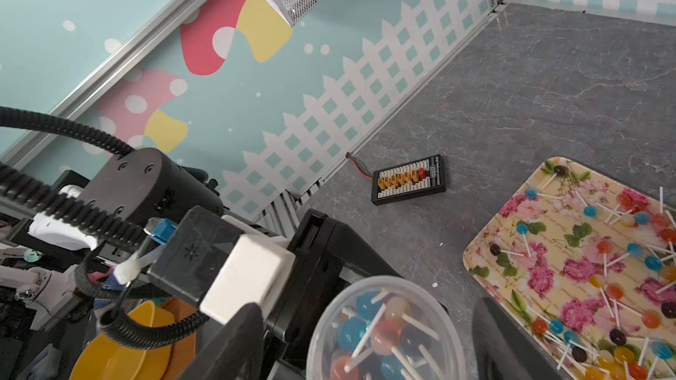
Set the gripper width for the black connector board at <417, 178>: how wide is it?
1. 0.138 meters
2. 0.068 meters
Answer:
2
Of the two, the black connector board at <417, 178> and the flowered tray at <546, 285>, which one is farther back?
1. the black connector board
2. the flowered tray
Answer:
1
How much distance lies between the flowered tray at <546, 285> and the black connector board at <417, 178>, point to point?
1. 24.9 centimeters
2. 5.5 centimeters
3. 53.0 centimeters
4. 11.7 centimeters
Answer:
1
